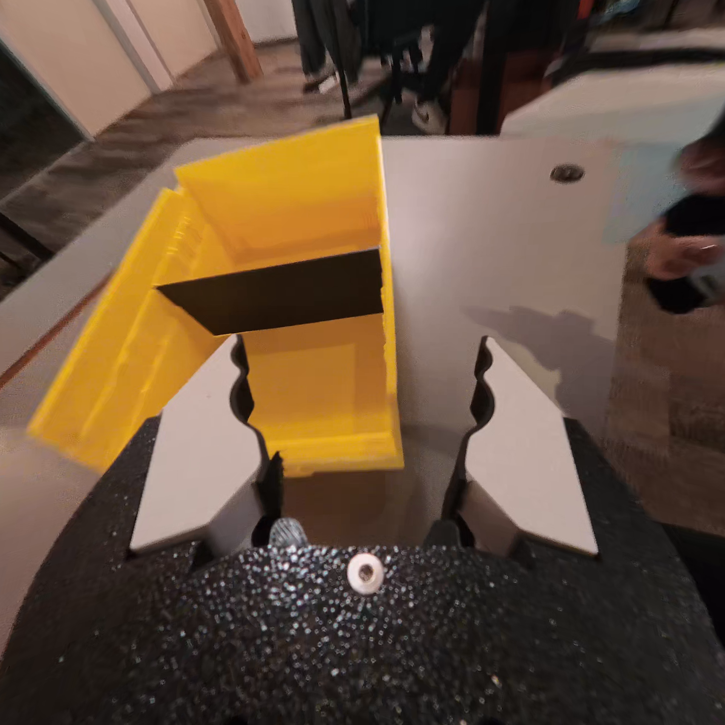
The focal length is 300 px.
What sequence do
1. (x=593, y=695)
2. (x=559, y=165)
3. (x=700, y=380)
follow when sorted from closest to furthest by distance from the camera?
(x=593, y=695), (x=559, y=165), (x=700, y=380)

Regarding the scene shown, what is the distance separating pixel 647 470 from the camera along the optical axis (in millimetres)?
729

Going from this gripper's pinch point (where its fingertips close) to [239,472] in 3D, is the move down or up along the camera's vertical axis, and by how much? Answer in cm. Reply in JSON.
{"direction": "down", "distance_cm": 4.1}

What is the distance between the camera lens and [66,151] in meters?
2.863

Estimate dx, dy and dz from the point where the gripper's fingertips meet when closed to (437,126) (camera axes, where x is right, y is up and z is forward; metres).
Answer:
(0.401, 1.242, 1.468)

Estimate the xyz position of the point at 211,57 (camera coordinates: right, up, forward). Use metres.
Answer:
(-1.775, 3.583, 3.579)

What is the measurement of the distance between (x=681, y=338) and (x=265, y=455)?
1.233 metres

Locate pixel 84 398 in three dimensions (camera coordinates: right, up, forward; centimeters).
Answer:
(-18.1, -2.3, 19.9)

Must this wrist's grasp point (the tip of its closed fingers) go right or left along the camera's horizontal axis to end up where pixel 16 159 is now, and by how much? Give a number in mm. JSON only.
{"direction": "left", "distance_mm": 2976}

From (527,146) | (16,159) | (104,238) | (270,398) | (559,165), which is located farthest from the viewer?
(16,159)

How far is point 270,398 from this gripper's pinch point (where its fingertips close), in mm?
153

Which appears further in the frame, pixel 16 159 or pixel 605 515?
pixel 16 159

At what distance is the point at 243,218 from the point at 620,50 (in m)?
0.328

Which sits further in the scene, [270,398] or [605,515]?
[270,398]

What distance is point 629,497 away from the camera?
65 millimetres

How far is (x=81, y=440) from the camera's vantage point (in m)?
0.193

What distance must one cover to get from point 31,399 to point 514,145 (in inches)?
25.41

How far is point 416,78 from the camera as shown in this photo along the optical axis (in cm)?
169.4

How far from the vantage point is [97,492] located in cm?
6.5

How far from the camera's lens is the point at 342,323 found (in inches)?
11.72

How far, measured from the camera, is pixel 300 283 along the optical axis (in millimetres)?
256

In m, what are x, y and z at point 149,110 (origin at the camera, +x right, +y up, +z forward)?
(-2.128, 2.517, 3.042)

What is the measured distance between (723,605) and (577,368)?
21.6cm

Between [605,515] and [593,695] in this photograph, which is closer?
[593,695]

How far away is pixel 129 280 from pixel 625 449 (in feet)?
3.378

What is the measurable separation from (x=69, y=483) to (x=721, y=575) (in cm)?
57.0

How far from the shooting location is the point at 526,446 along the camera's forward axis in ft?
0.254
